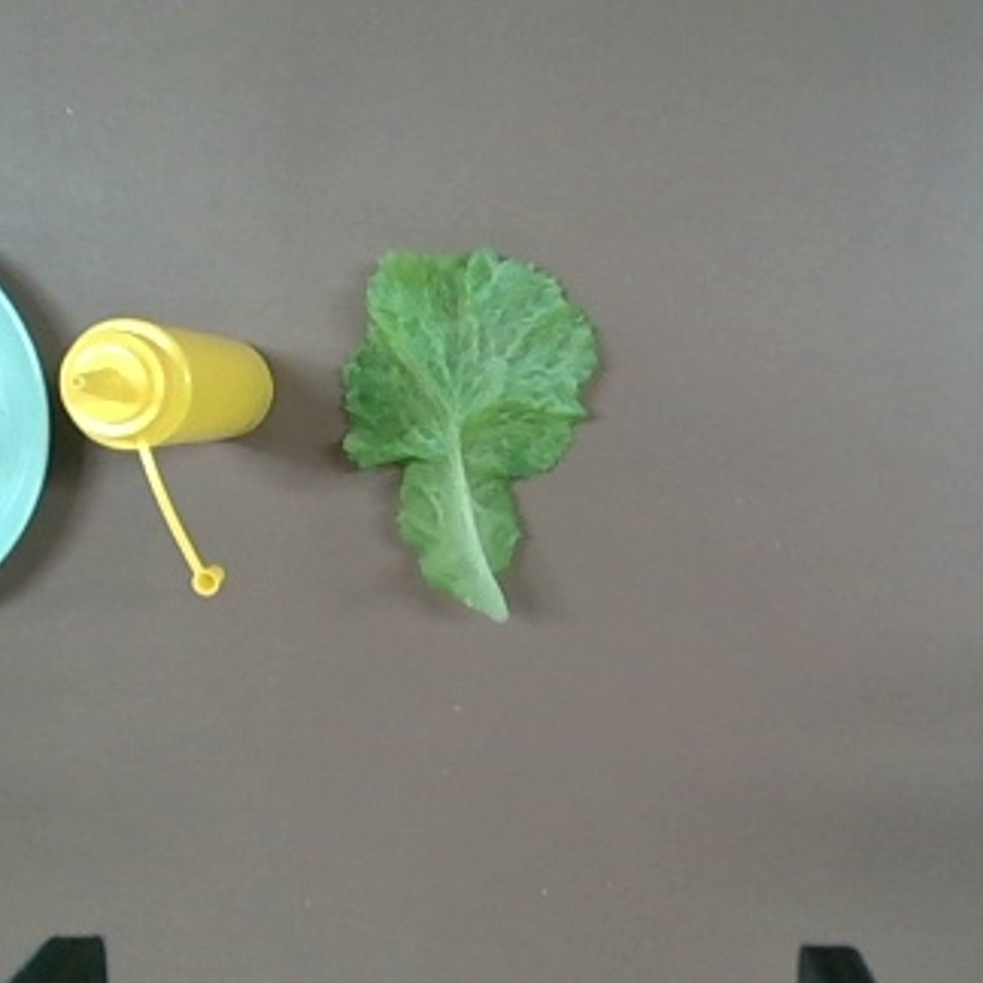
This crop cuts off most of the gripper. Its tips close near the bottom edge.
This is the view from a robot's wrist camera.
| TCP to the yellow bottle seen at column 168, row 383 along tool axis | 0.268 meters |
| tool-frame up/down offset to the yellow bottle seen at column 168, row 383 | 0.087 meters up |
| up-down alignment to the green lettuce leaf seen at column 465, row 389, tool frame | 0.087 meters up |
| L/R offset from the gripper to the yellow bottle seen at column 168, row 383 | 0.120 meters to the left |
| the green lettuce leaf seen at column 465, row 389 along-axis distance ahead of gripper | 0.391 meters |
